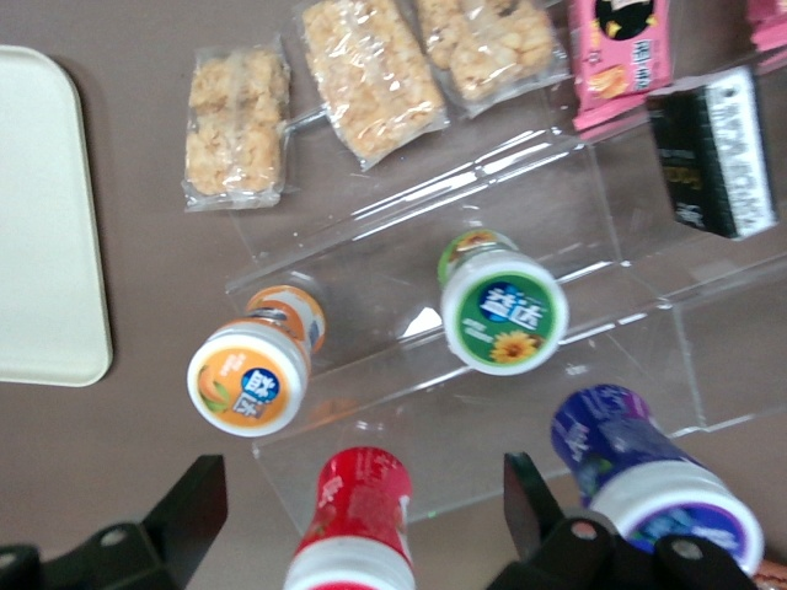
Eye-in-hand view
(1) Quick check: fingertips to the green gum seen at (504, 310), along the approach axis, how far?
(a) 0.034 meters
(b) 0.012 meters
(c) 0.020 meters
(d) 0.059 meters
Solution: d
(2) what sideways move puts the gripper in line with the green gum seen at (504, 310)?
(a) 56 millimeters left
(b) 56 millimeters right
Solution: b
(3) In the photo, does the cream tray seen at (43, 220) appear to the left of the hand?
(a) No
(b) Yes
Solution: b
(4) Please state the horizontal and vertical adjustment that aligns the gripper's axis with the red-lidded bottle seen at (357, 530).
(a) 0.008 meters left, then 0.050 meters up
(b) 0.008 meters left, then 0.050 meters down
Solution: b
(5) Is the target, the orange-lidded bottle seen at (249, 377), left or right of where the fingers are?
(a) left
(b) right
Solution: a
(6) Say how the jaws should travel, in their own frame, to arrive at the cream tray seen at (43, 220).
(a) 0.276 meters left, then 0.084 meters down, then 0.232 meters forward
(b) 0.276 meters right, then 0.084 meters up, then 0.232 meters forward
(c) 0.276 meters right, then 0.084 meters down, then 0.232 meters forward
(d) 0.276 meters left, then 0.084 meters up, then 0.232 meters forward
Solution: d
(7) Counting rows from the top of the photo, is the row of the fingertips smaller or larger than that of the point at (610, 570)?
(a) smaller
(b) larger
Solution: a
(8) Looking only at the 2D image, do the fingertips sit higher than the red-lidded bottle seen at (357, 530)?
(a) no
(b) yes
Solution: b
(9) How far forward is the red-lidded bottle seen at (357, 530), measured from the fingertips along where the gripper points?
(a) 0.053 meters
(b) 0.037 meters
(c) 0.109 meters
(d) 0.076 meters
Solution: b
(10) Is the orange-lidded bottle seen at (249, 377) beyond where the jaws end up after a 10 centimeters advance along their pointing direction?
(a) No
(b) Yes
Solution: a
